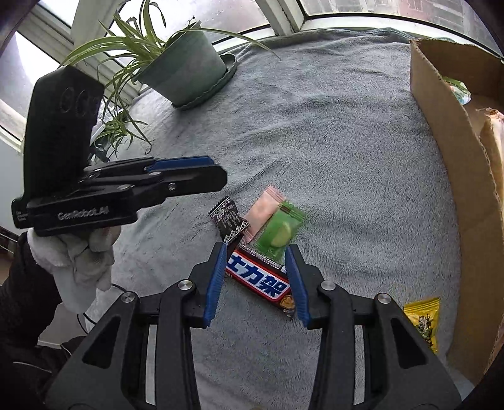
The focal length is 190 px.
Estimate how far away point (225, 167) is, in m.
0.207
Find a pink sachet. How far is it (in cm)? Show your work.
Location: (263, 214)
Edges: (243, 234), (278, 190)
Size in the image = sqrt((278 - 243)**2 + (234 - 190)**2) = 56 px
Real size ~ 4.6 cm
Distance = focal length * real size / size in the image = 190 * 4.6 / 56 = 15.6 cm
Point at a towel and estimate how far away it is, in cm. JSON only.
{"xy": [330, 142], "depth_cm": 15.6}
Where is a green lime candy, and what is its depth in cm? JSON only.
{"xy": [280, 230], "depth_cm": 14.7}
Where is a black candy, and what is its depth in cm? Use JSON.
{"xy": [228, 221], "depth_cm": 16.8}
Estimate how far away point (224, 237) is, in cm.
16.4
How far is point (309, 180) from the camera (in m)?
0.154
